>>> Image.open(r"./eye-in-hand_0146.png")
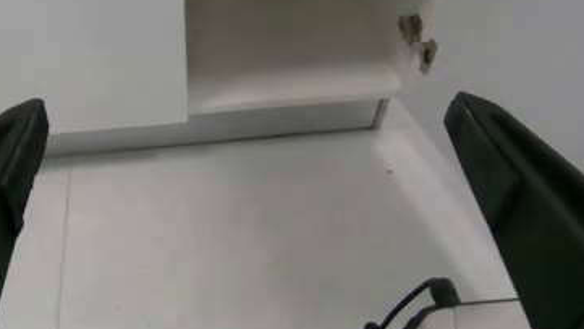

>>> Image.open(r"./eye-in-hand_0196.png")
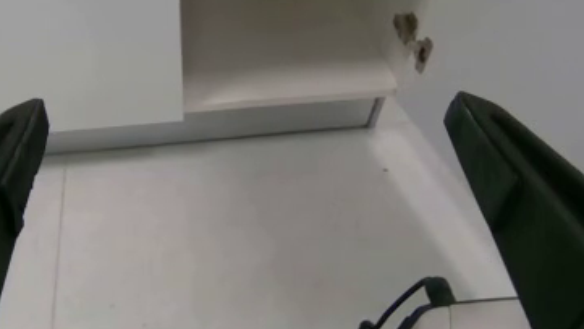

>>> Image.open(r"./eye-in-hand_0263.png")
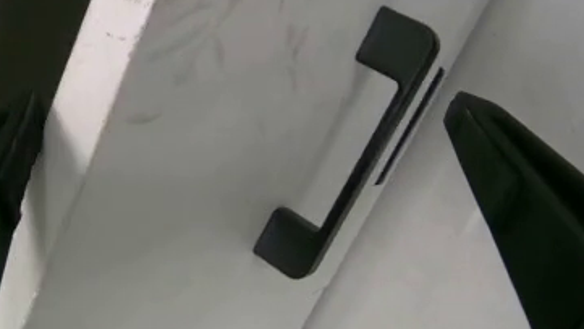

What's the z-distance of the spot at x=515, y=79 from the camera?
0.501 meters

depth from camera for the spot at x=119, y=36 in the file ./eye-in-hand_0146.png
0.679 meters

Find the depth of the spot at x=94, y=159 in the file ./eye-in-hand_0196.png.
0.864 meters

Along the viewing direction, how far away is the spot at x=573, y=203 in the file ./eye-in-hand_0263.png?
0.100 meters

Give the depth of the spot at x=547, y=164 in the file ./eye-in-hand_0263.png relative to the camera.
0.106 meters

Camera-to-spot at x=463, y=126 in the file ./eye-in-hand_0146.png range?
0.129 meters

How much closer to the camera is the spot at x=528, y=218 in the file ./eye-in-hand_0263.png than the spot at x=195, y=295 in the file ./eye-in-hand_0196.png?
0.648 meters

